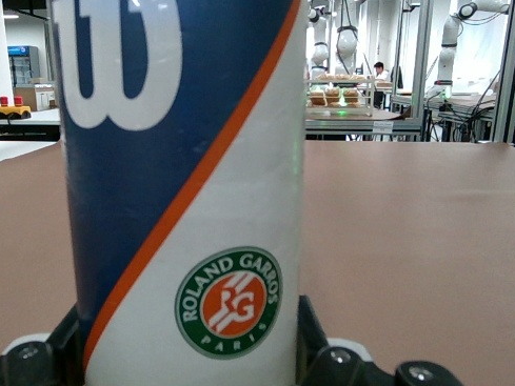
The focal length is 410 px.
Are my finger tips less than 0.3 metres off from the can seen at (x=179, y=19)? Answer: Yep
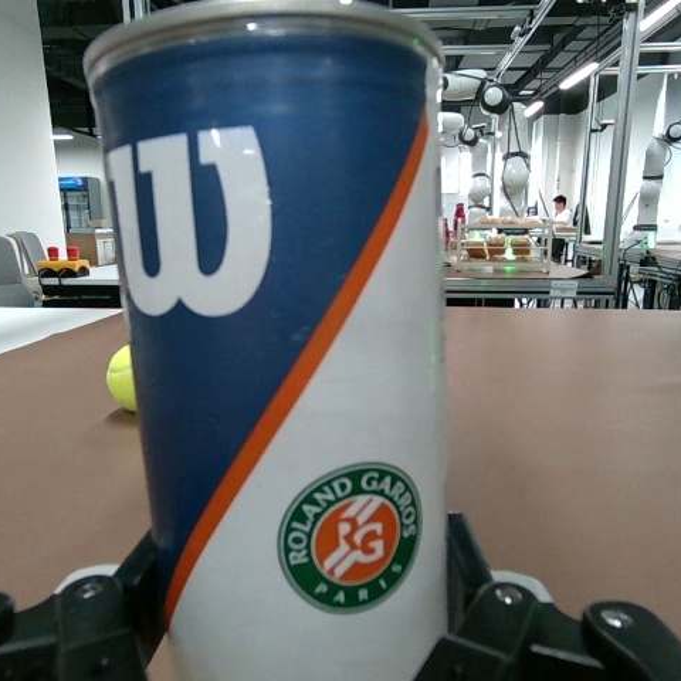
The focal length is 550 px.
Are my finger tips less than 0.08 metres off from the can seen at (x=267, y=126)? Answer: Nope
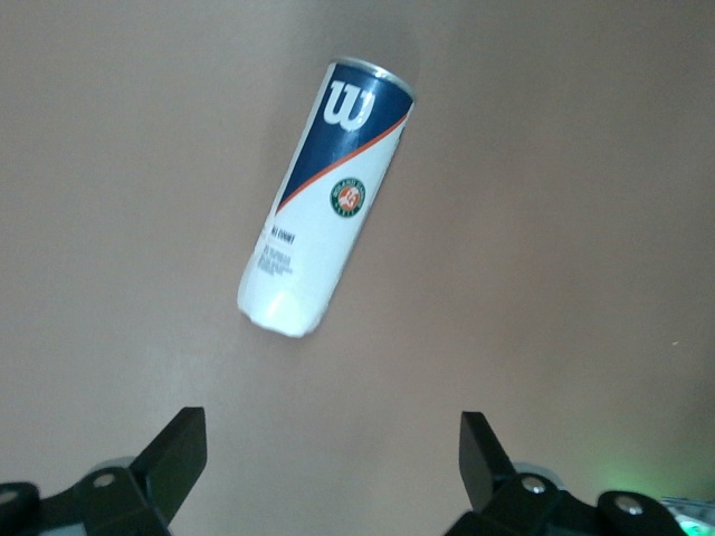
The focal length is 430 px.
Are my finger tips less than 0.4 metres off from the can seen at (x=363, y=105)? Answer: Yep
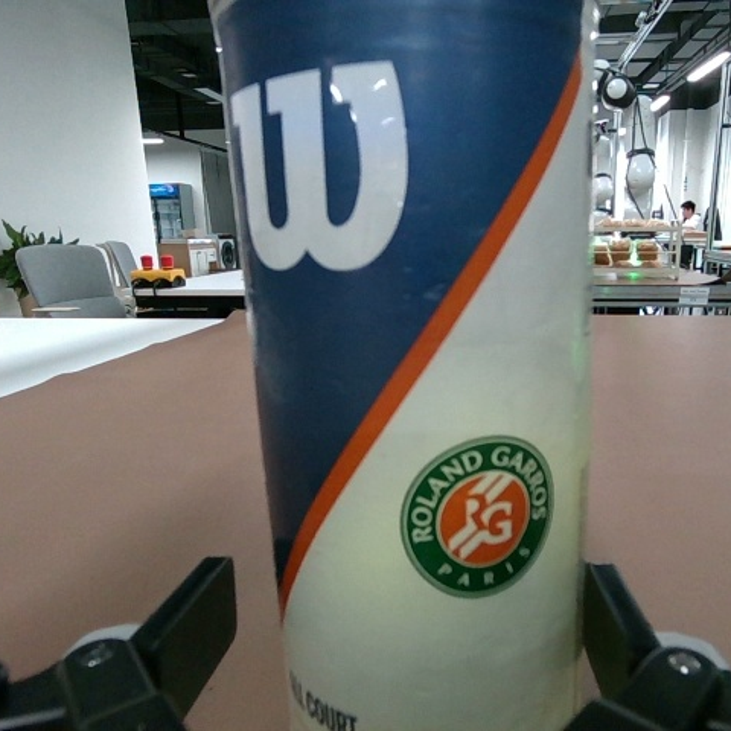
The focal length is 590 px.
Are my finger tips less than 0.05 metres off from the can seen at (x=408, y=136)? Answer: Nope
